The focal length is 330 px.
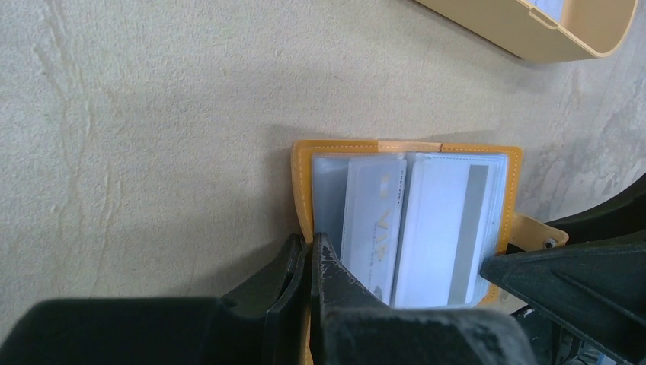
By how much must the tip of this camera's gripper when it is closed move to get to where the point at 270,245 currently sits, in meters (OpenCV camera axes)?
(-0.018, 0.003, 0.001)

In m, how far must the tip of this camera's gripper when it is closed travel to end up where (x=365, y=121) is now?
0.07

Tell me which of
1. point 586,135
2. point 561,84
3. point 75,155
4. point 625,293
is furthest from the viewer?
point 586,135

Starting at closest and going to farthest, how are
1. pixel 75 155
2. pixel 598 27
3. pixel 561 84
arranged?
pixel 75 155, pixel 598 27, pixel 561 84

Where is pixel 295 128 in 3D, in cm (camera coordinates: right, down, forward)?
(-1.4, -2.5, 14.5)

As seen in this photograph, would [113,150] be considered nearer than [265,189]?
Yes

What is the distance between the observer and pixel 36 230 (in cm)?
10.4

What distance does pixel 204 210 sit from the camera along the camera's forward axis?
131 mm

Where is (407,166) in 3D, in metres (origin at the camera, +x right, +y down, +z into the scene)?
(0.040, -0.009, 0.164)

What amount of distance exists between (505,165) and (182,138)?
0.563 feet

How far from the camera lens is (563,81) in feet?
0.83

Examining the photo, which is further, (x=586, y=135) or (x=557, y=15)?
(x=586, y=135)

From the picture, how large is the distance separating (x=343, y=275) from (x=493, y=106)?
178 millimetres

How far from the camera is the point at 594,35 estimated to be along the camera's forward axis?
0.21m

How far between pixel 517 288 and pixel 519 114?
122 millimetres

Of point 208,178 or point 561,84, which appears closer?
point 208,178

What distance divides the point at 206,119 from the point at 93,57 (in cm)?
3.9

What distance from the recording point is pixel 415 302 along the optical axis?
7.19 inches

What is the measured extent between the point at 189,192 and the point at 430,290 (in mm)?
138

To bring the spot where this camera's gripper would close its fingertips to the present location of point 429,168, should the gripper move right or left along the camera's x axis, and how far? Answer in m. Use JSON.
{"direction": "right", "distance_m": 0.060}

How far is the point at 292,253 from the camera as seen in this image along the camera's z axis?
0.367 feet

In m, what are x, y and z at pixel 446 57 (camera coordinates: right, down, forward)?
(0.067, -0.073, 0.184)

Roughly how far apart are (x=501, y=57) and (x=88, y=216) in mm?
237

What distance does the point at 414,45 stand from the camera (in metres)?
0.17

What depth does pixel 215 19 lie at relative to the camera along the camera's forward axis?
0.394 ft

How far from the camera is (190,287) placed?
0.438 ft

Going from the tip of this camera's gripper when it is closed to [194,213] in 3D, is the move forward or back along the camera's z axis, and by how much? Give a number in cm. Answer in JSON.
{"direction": "back", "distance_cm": 1.9}
